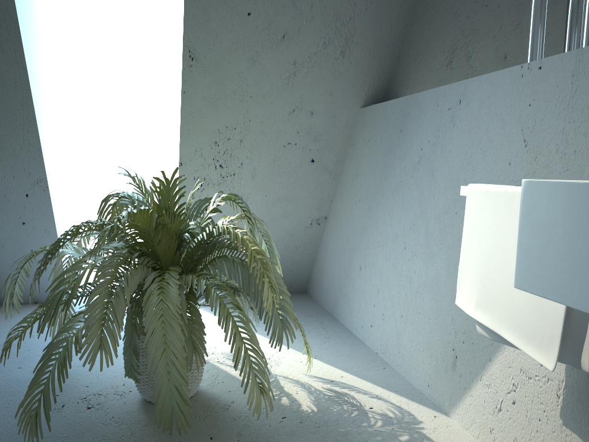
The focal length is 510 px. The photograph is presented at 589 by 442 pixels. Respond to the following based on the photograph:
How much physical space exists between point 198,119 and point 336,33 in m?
0.79

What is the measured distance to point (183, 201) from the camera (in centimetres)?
292

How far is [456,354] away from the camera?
185cm

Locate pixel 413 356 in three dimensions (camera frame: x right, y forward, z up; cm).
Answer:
(50, 216, -57)

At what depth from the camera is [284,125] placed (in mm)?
2700

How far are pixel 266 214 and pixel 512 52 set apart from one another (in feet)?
5.70

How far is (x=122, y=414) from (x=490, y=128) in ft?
5.31

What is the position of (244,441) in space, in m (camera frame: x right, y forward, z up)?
(-0.17, 1.69, -0.73)

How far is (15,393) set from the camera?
1.98 meters

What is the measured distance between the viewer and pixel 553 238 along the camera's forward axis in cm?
86

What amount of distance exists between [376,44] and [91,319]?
1.81 meters

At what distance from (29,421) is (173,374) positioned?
40cm

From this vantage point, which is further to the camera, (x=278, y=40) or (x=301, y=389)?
(x=278, y=40)

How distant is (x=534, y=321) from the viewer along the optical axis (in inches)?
46.4

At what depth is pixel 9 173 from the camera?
2.58 metres

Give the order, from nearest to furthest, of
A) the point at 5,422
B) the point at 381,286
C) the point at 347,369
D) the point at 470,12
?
the point at 5,422 < the point at 470,12 < the point at 347,369 < the point at 381,286

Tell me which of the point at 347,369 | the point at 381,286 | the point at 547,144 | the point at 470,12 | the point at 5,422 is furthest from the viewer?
the point at 381,286

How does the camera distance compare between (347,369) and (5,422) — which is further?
(347,369)

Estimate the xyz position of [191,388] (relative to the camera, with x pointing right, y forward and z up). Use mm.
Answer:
(-392, 1945, -637)

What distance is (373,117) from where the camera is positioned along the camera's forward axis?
2563 mm

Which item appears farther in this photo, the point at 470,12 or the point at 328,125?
the point at 328,125

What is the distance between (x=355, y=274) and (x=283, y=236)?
656mm

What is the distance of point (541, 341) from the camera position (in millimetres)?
1157
